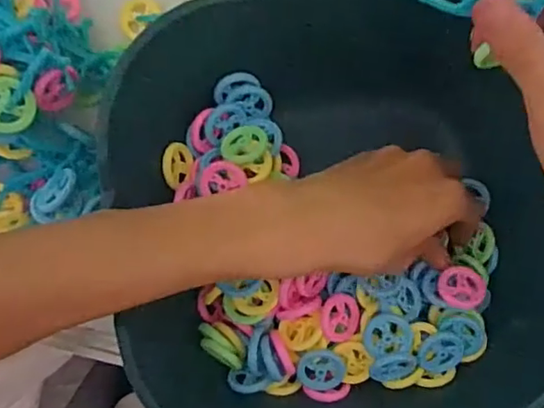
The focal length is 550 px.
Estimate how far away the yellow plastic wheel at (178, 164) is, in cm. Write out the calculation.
Opposite edges: (174, 142), (174, 191)
Actual size ≈ 3.1 cm
Size in pixels = 191 - 142 = 49 px
Depth = focal length · actual size / size in pixels = 550 · 3.1 / 49 = 34.8 cm
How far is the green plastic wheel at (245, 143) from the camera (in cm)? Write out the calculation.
Opposite edges: (220, 145), (270, 145)
Actual size ≈ 3.1 cm
Size in pixels = 270 - 220 = 50 px
Depth = focal length · actual size / size in pixels = 550 · 3.1 / 50 = 34.1 cm
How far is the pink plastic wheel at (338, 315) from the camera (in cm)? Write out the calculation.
Opposite edges: (340, 293), (340, 343)
Actual size ≈ 3.1 cm
Size in pixels = 343 - 293 = 50 px
Depth = focal length · actual size / size in pixels = 550 · 3.1 / 50 = 34.1 cm
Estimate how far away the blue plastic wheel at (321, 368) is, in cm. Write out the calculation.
Opposite edges: (296, 370), (346, 370)
Actual size ≈ 3.1 cm
Size in pixels = 346 - 296 = 50 px
Depth = focal length · actual size / size in pixels = 550 · 3.1 / 50 = 34.1 cm
